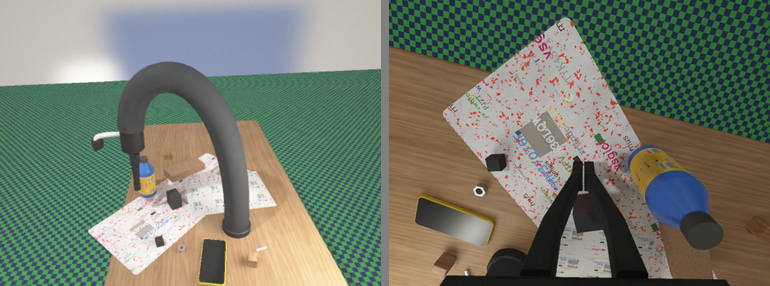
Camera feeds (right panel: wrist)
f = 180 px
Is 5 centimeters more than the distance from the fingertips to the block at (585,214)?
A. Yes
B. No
B
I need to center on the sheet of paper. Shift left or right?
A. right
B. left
A
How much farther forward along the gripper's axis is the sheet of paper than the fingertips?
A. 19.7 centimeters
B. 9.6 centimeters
B
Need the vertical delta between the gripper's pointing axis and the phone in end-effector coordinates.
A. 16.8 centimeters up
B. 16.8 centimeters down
B
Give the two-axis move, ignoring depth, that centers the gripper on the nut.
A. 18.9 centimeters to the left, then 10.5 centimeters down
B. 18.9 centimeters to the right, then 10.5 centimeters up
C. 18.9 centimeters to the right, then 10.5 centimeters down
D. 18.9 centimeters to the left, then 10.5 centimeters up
A
